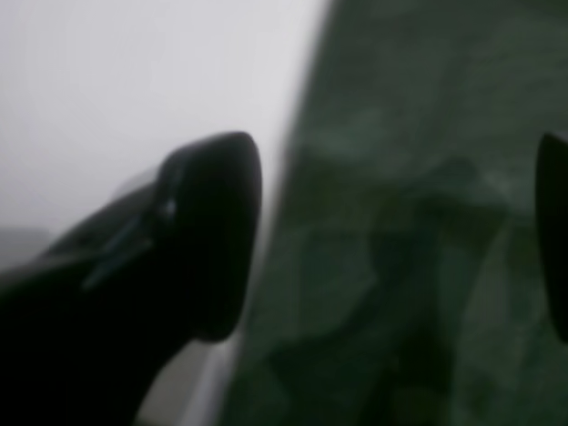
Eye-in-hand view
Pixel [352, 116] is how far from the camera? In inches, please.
4.7in.
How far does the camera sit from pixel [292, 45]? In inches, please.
4.8in.
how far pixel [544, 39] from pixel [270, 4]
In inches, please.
3.0in.
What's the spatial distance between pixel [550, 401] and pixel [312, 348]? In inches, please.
2.6in.
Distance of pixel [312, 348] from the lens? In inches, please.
4.7in.
